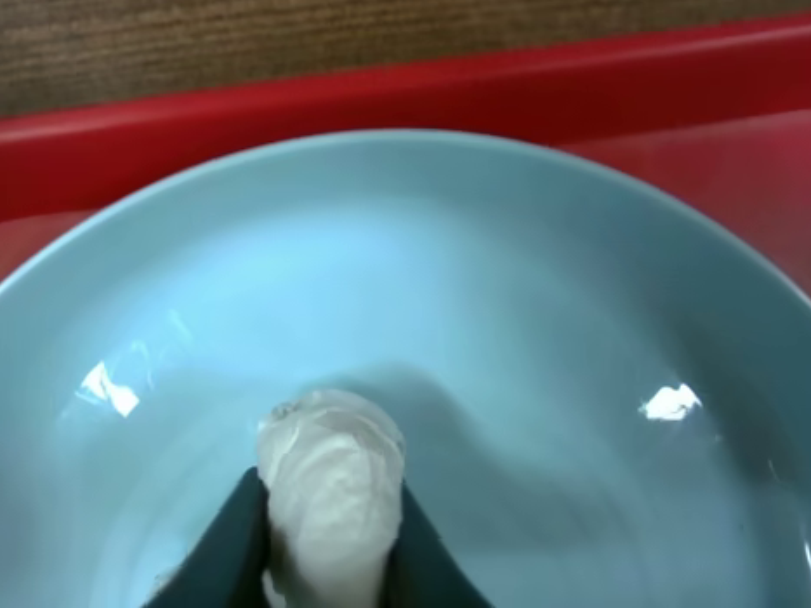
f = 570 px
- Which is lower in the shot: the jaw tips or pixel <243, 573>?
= pixel <243, 573>
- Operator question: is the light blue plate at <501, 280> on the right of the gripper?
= yes
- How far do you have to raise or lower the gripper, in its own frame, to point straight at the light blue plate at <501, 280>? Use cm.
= up: 3.0
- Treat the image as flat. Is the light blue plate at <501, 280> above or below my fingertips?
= above
